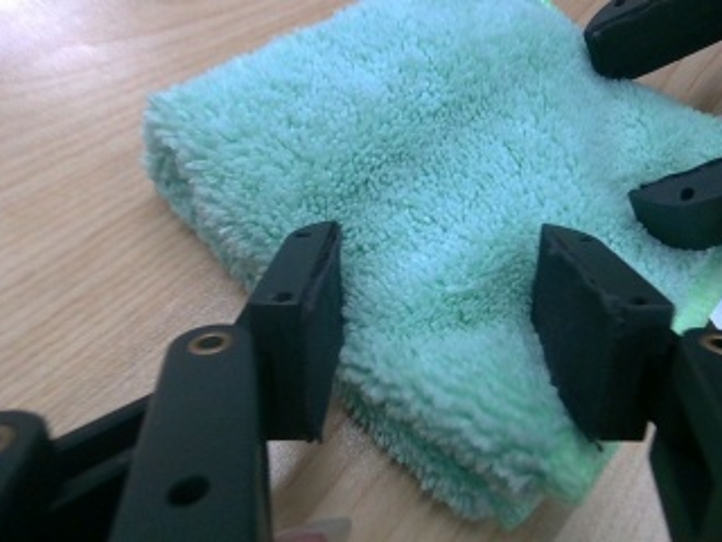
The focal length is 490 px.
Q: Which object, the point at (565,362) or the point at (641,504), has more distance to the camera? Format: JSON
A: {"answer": "point at (641,504)"}
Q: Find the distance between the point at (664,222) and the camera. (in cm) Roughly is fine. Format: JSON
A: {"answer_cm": 11}
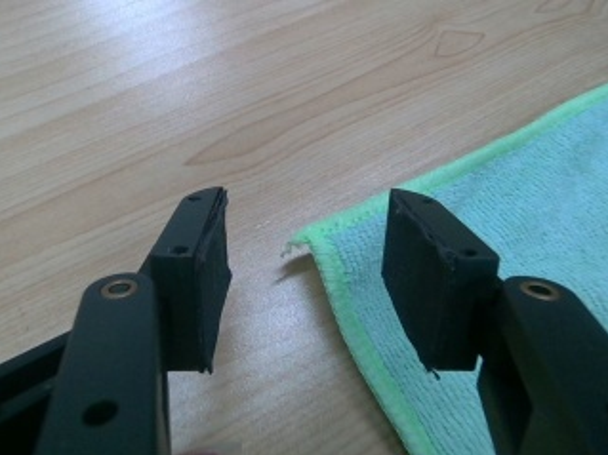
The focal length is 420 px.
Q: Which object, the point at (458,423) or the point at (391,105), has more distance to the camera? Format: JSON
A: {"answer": "point at (391,105)"}
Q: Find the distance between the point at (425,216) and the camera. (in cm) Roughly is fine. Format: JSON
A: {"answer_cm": 8}
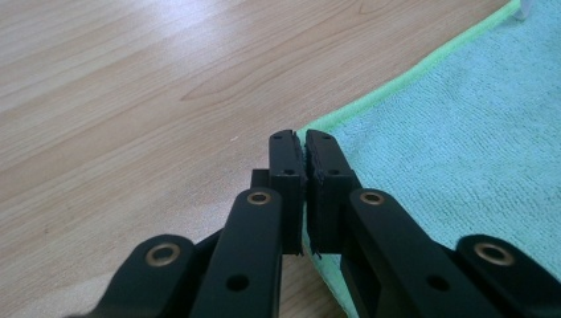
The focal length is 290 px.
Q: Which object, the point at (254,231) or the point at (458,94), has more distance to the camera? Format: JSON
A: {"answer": "point at (458,94)"}
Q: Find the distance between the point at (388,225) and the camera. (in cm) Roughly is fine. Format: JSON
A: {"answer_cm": 6}
